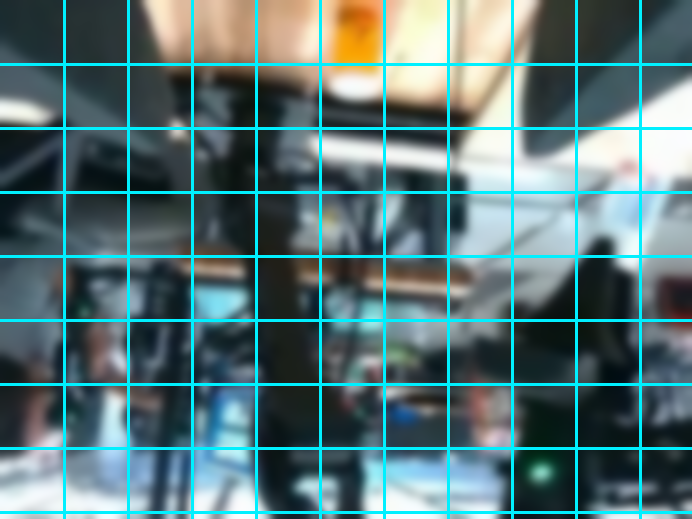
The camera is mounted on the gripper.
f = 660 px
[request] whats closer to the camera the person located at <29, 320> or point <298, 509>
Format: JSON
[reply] {"estimate": "point <298, 509>"}
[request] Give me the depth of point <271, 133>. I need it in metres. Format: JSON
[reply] {"estimate_m": 0.755}
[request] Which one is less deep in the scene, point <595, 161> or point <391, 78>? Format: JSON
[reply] {"estimate": "point <595, 161>"}
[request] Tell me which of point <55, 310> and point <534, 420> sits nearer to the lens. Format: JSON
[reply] {"estimate": "point <534, 420>"}
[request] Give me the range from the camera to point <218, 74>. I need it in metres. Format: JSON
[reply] {"estimate_m": 0.739}
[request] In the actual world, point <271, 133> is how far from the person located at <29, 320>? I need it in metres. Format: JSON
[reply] {"estimate_m": 1.276}
